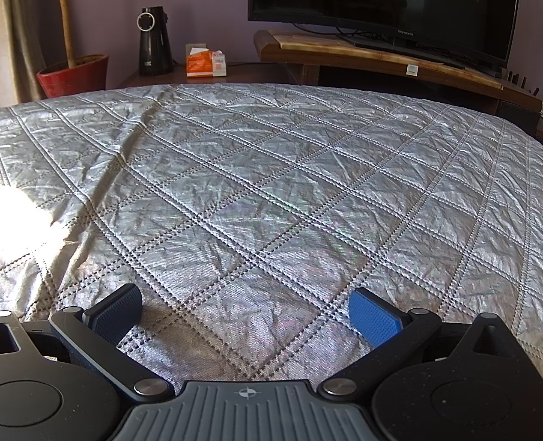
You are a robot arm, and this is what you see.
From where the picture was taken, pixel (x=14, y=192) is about 193 millimeters away.
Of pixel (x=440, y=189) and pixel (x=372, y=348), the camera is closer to pixel (x=372, y=348).
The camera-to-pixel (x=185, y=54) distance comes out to 1095 millimeters.
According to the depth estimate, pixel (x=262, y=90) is 384 millimeters from the camera.
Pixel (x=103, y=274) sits 147 millimeters from the camera.
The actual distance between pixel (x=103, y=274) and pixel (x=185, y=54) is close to 1217 millimeters.
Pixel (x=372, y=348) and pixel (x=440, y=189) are 172 millimeters apart.
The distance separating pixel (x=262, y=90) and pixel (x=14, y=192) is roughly 321 millimeters.
